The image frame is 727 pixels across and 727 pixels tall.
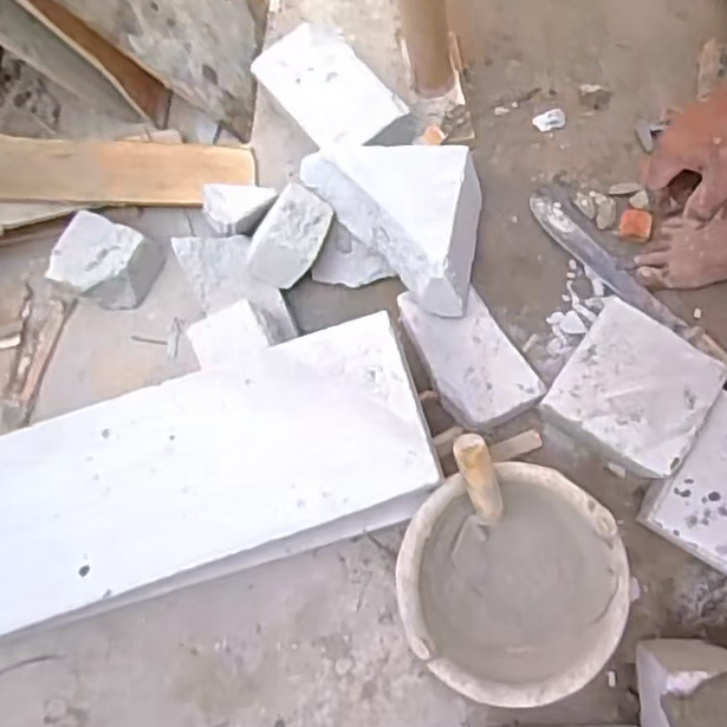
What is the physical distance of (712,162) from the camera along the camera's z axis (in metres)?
0.51

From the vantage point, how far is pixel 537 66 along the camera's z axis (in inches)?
43.75

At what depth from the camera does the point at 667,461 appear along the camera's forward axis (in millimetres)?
860

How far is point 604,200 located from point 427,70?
321 mm

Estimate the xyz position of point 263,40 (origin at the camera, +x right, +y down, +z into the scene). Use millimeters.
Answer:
(-150, -520, 1211)

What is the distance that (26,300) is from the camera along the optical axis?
1183mm

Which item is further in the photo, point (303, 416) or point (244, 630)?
point (244, 630)

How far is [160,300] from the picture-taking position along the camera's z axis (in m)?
1.15

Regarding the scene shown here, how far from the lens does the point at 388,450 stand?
0.80 m

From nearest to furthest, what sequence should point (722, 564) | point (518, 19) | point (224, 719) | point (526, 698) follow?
point (526, 698) < point (722, 564) < point (224, 719) < point (518, 19)

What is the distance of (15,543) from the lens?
86.0cm

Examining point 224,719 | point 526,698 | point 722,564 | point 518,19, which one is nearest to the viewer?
point 526,698

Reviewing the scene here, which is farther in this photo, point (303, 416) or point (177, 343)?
point (177, 343)

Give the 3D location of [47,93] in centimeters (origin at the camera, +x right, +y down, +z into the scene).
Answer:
(-48.6, -43.4, 128.2)

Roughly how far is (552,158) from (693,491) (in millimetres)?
534

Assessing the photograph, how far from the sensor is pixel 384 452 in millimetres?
801

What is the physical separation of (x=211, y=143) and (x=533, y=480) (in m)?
0.74

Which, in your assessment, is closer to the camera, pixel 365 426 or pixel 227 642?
pixel 365 426

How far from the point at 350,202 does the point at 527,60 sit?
15.87 inches

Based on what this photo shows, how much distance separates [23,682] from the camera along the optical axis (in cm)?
108.1

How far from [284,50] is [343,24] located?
15.9cm

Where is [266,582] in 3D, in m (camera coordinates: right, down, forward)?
(-0.120, 0.295, 1.033)

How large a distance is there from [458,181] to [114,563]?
58.0cm
